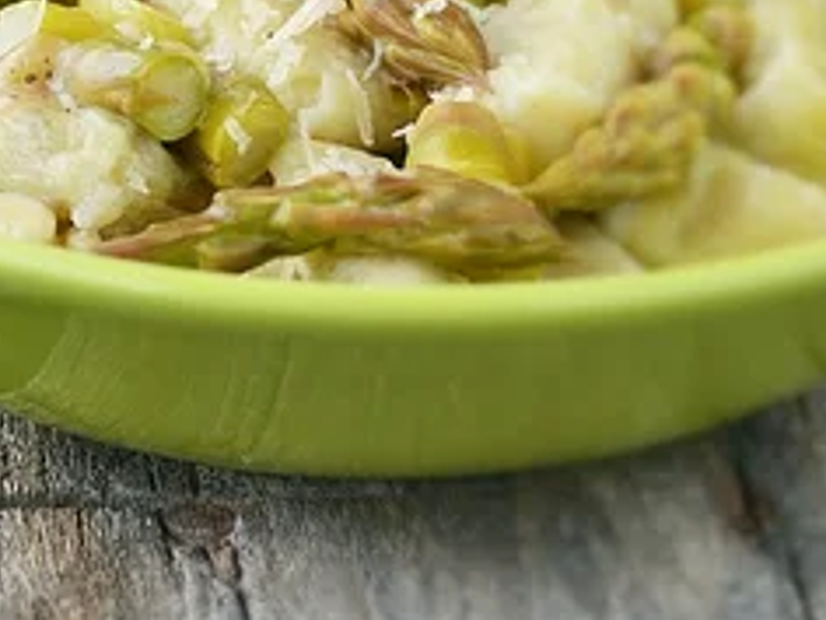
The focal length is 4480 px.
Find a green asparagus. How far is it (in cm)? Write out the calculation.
Position in the image: (362, 225)
Edge pixels: (85, 246), (551, 225)
Size in pixels = sqrt((551 - 85)^2 + (246 - 225)^2) = 466 px
Actual size ≈ 5.8 cm
Distance from the camera = focal length * actual size / size in pixels = 4480 * 5.8 / 466 = 55.8 cm
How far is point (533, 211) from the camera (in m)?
0.565
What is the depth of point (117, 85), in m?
0.578
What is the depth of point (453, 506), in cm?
59.2
